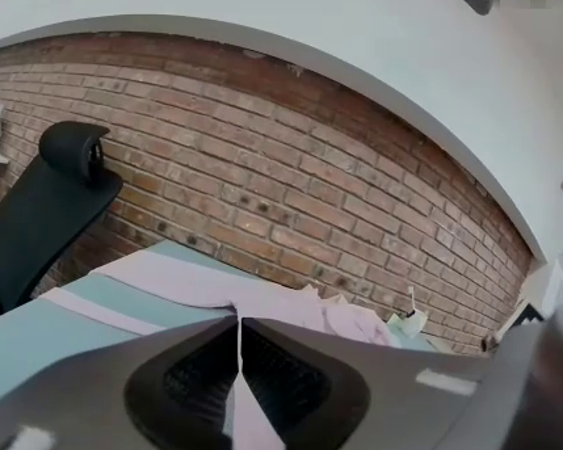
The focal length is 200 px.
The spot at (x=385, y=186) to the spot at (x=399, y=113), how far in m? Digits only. 0.248
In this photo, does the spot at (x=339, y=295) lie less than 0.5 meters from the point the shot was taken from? no
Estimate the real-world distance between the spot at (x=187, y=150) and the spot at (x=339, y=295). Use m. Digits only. 0.674
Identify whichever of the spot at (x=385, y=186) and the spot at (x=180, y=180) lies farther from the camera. spot at (x=385, y=186)
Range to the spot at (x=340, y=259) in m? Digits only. 0.645
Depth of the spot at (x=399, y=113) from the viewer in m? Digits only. 0.581
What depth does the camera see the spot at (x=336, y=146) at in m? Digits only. 0.608
